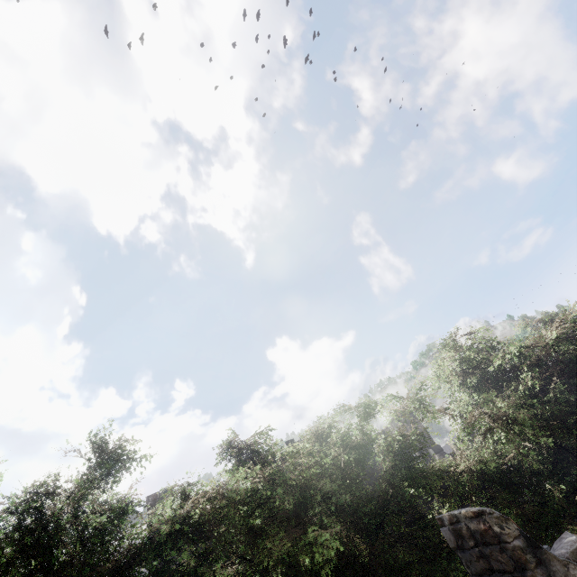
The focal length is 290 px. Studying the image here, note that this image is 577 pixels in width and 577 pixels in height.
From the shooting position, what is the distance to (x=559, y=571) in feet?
14.0

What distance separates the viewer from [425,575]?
897cm

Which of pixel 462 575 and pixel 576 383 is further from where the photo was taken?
pixel 576 383

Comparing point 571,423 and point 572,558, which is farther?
point 571,423

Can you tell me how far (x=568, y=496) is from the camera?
36.2 ft

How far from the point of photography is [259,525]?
23.9 feet

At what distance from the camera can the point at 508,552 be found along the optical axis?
4.52 meters

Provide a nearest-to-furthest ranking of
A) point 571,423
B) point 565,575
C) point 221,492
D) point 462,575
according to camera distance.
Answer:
point 565,575, point 221,492, point 462,575, point 571,423

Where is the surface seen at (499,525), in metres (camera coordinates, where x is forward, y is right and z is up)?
(4.64, 3.38, -3.80)

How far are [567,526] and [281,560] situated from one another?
8.46 metres

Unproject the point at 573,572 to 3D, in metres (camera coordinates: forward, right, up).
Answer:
(4.20, 4.15, -4.14)

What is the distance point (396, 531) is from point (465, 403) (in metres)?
7.45

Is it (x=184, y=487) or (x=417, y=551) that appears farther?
(x=417, y=551)

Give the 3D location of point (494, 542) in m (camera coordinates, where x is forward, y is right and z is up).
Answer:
(4.69, 3.35, -4.13)

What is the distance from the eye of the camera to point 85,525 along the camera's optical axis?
7.01 m

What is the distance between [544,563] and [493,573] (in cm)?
79

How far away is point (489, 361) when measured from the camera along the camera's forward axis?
1327 cm

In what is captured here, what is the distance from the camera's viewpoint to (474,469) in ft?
40.4

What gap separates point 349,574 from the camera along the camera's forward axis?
7.34 m

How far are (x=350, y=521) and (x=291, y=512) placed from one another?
146 cm

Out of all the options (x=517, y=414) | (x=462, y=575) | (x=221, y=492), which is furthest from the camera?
(x=517, y=414)

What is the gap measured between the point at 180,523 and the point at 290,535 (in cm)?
275

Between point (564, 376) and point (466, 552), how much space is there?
28.8ft
